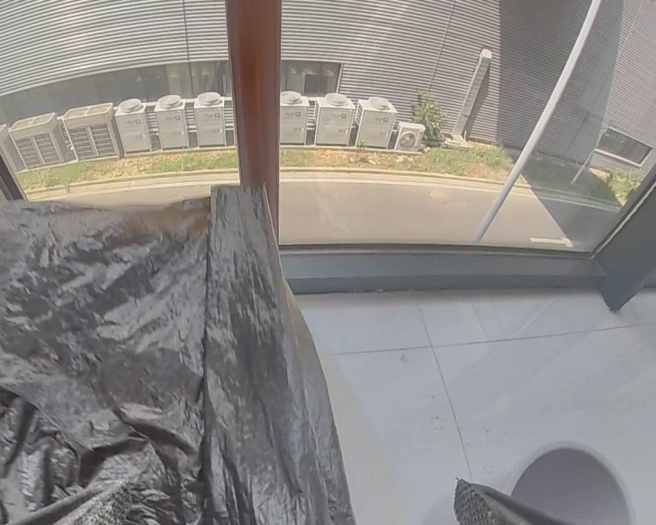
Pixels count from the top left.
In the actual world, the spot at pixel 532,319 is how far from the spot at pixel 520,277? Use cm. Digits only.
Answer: 9.9
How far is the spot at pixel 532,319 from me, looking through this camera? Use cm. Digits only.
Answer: 72.9
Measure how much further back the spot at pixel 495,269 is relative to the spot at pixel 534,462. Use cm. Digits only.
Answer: 43.1
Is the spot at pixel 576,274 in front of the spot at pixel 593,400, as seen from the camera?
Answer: no
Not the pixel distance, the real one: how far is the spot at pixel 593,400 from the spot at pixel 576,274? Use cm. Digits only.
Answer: 31.4
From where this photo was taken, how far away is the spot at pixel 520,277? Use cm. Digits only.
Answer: 73.7
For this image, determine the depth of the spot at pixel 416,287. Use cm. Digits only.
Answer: 69.3
